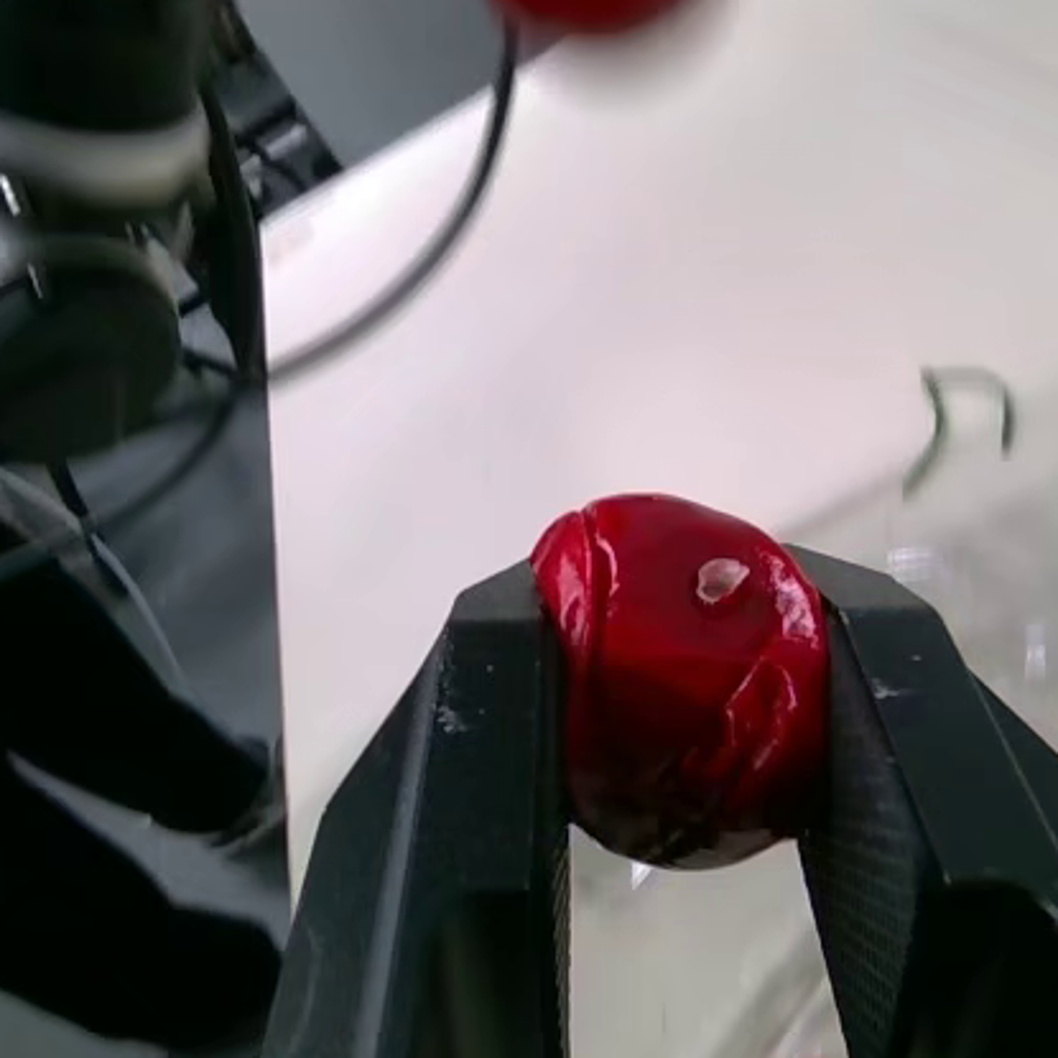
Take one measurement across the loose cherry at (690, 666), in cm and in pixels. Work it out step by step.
Actual size: about 2.9 cm
Edge pixels: (663, 496), (723, 863)
Apparent size = sqrt((723 - 663)^2 + (863 - 496)^2) = 372 px
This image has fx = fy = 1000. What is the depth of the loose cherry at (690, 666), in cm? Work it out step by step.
Distance = focal length * actual size / apparent size = 1000 * 2.9 / 372 = 7.8 cm
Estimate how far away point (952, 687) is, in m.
0.068
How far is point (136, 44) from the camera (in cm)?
20.8
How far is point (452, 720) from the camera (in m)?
0.066
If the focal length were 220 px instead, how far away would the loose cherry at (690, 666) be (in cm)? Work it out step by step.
Distance = focal length * actual size / apparent size = 220 * 2.9 / 372 = 1.7 cm
